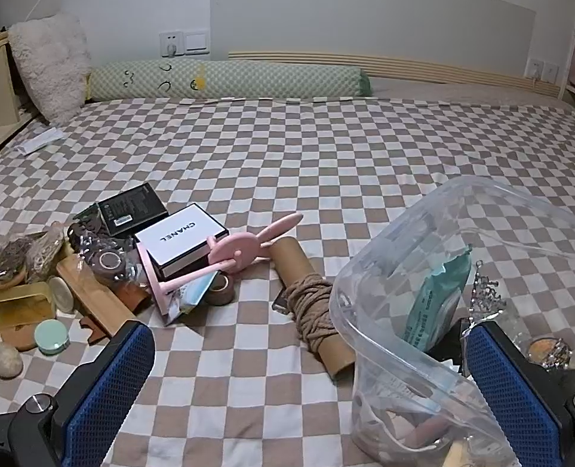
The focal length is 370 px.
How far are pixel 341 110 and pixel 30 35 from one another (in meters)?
0.946

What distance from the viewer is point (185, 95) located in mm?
1047

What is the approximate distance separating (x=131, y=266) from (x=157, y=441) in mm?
244

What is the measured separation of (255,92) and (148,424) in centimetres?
94.7

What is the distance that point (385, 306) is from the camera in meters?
0.292

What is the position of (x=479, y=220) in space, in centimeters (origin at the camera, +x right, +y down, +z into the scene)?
(20.5, -1.2, 35.7)

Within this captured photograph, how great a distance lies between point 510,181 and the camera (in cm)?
70.8

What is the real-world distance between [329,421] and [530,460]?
0.314 meters

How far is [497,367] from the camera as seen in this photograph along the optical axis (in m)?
0.088

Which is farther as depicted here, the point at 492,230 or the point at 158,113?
the point at 158,113

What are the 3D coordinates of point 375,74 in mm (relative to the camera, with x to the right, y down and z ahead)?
(299, -545, 1160)

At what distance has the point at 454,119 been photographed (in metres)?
0.957

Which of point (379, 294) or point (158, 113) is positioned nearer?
point (379, 294)

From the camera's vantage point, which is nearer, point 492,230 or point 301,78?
point 492,230

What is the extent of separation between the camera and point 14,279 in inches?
16.46

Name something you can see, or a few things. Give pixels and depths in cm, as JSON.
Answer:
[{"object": "checked bed sheet", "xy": [309, 165], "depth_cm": 75.2}, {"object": "green bolster", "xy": [225, 79], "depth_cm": 104.4}, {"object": "fluffy pillow", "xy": [50, 64], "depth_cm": 82.1}]

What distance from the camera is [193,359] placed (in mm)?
406

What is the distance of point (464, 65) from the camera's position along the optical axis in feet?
3.718
